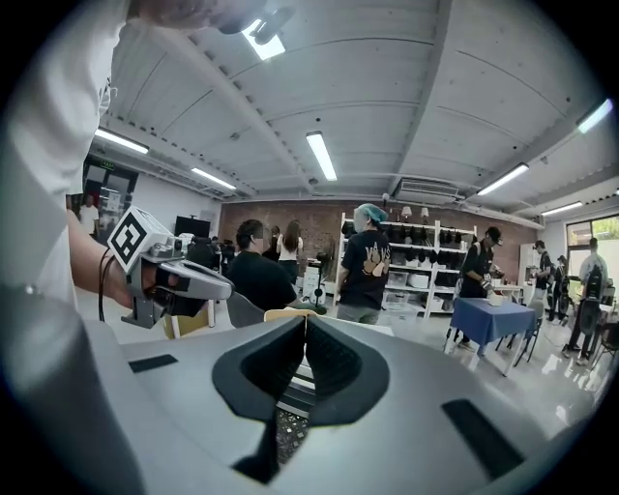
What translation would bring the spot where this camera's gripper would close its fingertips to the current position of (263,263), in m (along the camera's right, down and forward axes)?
(-0.324, 0.073, 0.891)

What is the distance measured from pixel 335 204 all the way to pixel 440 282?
320.0 cm

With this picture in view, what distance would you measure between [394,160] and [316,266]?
2.803 metres

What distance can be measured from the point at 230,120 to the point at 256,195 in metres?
2.922

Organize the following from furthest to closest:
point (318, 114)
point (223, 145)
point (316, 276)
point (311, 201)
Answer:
point (311, 201)
point (316, 276)
point (223, 145)
point (318, 114)

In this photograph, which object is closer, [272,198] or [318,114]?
[318,114]

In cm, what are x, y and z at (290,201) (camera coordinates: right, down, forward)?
(-60.1, -132.1, 426.5)

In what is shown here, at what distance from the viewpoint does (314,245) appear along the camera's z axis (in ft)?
13.063

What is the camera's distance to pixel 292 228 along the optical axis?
7.456 ft

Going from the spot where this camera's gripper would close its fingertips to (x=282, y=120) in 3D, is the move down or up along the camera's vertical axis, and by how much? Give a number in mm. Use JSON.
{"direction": "up", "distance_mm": 1874}

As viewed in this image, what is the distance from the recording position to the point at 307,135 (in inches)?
62.31

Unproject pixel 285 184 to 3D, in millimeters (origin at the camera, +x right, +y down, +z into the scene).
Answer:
(-718, -1774, 4012)

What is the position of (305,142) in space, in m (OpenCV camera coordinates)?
(-0.095, -1.773, 2.215)

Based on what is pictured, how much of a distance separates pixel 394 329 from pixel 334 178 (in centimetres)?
293.1

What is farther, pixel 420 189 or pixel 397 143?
pixel 420 189

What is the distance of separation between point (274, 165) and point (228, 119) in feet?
4.898

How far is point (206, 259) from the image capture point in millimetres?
2486

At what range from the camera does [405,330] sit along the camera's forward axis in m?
2.056

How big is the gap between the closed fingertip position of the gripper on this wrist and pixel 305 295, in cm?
346.4

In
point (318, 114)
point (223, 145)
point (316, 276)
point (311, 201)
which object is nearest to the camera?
point (318, 114)

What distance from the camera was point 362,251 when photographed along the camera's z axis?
114.4 centimetres

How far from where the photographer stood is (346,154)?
2.420 metres

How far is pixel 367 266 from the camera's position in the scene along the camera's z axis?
1138 mm

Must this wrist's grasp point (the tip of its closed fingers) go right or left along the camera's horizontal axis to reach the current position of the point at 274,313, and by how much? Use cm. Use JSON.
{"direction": "left", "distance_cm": 11.2}

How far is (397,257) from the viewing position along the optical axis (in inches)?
108.02

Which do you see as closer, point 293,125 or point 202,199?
point 293,125

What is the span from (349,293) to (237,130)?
284.6 cm
